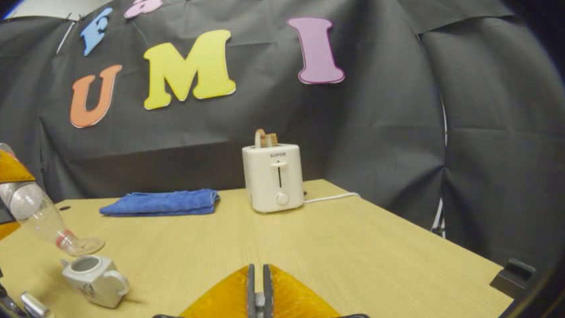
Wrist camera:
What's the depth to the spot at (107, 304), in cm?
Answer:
About 13.1 cm.
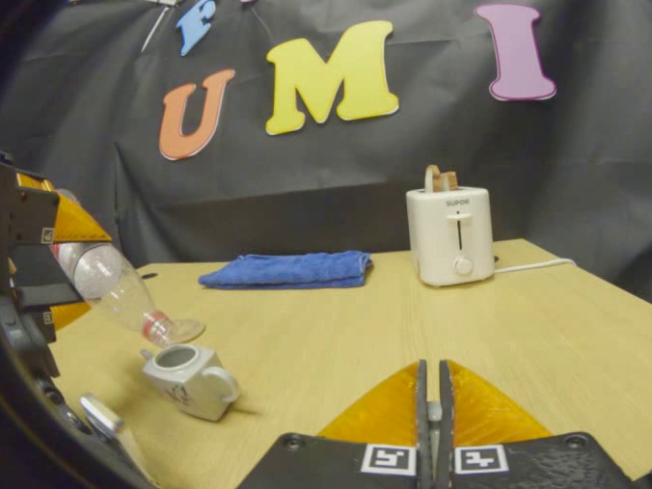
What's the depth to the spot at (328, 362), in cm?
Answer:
About 31.7 cm.
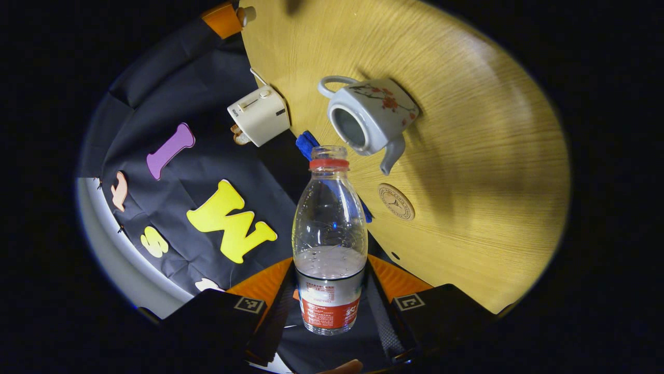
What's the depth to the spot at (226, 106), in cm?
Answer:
About 52.5 cm.
